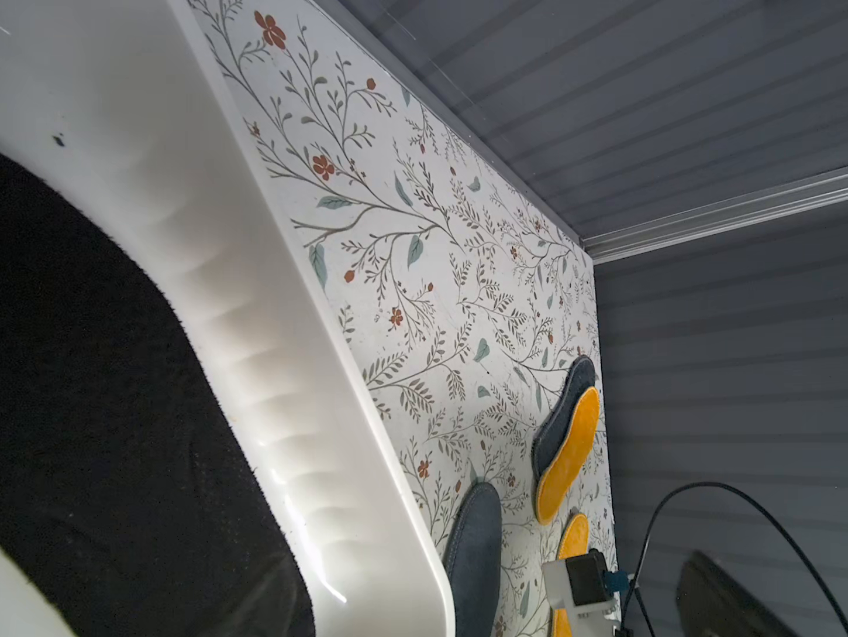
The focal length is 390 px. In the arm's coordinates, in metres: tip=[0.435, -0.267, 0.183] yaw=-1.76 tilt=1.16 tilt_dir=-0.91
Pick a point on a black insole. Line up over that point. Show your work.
Black insole: pixel (80, 447)
Spot straight below the gripper: (222, 535)
Offset right in the picture ≈ -0.050 m
Offset up in the picture ≈ 0.030 m
Picture right, in the arm's axes = (cos(yaw), sin(yaw)) = (cos(-1.76), sin(-1.76)) = (-0.188, -0.982)
Picture up, in the arm's axes = (-sin(yaw), cos(yaw)) = (0.982, -0.188)
Move = offset right * picture right + offset up * picture up = -0.050 * (-0.188, -0.982) + 0.030 * (0.982, -0.188) = (0.039, 0.043) m
Goal = tip + move = (0.435, -0.267) + (0.039, 0.043) = (0.474, -0.224) m
Distance to move = sqrt(0.039^2 + 0.043^2) = 0.058 m
Lined up to begin with (within 0.02 m)? 0.058 >= 0.02, so no
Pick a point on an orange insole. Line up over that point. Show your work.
Orange insole: pixel (560, 474)
Spot straight below the gripper: (222, 535)
Offset right in the picture ≈ 0.395 m
Offset up in the picture ≈ 0.026 m
Picture right, in the arm's axes = (cos(yaw), sin(yaw)) = (cos(-1.76), sin(-1.76)) = (-0.188, -0.982)
Picture up, in the arm's axes = (-sin(yaw), cos(yaw)) = (0.982, -0.188)
Move = offset right * picture right + offset up * picture up = 0.395 * (-0.188, -0.982) + 0.026 * (0.982, -0.188) = (-0.049, -0.393) m
Goal = tip + move = (0.435, -0.267) + (-0.049, -0.393) = (0.386, -0.660) m
Distance to move = sqrt((-0.049)^2 + (-0.393)^2) = 0.396 m
Lined up to begin with (within 0.02 m)? 0.396 >= 0.02, so no
